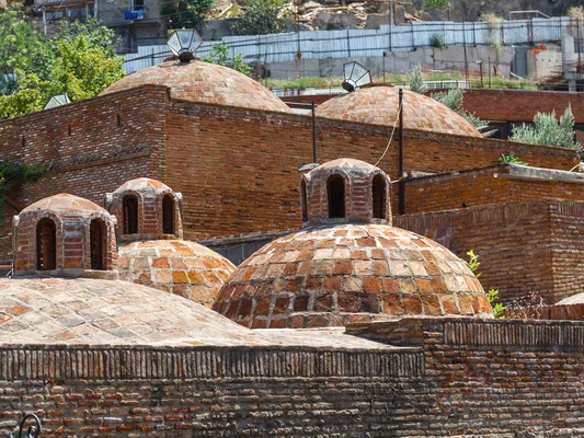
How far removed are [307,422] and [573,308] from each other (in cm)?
686

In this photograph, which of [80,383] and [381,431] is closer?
[80,383]

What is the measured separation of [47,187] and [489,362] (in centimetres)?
1345

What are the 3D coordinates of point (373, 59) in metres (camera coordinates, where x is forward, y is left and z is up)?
(54.05, -2.71, 5.34)

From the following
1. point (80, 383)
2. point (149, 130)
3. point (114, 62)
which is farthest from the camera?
point (114, 62)

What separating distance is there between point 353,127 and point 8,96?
47.7ft

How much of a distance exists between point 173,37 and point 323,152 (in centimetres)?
374

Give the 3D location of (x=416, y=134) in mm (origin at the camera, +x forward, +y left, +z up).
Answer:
(29081, -2249, 1529)

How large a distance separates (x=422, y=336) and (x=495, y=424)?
1.28 metres

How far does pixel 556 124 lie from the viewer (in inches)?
1549

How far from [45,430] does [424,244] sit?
7.00 metres

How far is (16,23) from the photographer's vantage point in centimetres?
5905

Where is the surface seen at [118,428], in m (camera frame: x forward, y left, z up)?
(12.10, 1.30, -1.57)

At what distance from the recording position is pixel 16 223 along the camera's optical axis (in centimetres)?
1618

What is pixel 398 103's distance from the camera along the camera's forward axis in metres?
30.4

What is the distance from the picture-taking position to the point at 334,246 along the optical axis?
1739 cm

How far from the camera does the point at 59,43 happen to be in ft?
134

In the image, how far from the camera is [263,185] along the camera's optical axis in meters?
26.7

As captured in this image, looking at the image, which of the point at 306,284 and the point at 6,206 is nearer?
the point at 306,284

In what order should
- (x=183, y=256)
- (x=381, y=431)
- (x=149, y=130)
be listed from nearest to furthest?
(x=381, y=431), (x=183, y=256), (x=149, y=130)

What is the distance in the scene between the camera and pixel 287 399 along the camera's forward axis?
13.4 metres

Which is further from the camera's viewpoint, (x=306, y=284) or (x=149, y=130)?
(x=149, y=130)

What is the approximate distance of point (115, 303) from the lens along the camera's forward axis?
13926 millimetres
